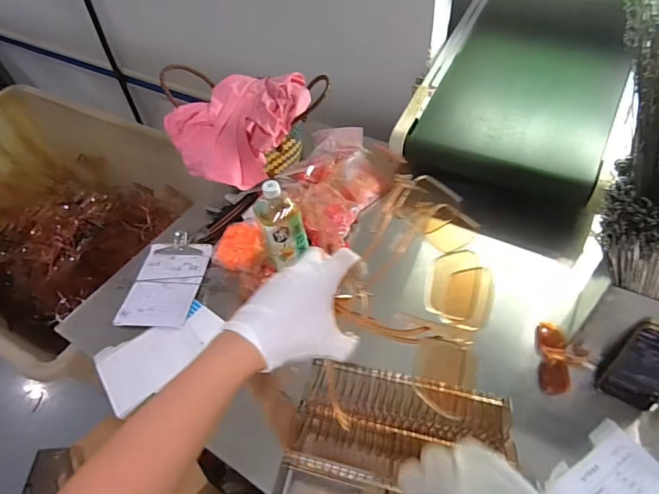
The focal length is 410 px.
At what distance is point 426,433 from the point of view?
577 mm

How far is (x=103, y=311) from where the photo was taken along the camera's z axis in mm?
918

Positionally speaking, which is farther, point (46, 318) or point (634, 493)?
point (46, 318)

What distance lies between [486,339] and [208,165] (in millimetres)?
689

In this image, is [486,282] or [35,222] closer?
[486,282]

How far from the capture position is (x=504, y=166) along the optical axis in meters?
0.92

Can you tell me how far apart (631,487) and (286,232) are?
669mm

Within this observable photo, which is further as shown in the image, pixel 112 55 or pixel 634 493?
pixel 112 55

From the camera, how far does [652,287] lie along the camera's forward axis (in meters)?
0.54

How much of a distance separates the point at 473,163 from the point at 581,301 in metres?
0.38

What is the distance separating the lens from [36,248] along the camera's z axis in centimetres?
150.3

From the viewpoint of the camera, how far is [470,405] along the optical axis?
60.0 centimetres

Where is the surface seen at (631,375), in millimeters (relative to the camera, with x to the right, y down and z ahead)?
(466, 198, 623)

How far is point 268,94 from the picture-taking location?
90.3 centimetres

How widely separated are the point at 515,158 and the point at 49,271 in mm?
1427

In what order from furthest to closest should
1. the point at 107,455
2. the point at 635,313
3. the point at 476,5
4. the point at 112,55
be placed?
the point at 112,55 → the point at 476,5 → the point at 635,313 → the point at 107,455

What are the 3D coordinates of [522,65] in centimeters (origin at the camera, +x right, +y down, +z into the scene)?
(50.9, -47.7, 107.0)

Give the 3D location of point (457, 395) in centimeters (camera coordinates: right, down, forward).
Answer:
(19.5, 22.5, 61.9)

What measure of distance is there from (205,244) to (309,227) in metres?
0.25

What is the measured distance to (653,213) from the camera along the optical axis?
1.585 feet

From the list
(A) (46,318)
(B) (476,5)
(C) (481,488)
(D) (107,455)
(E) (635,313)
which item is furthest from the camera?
(A) (46,318)

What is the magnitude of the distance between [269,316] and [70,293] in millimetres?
1275

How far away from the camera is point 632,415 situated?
0.67 meters
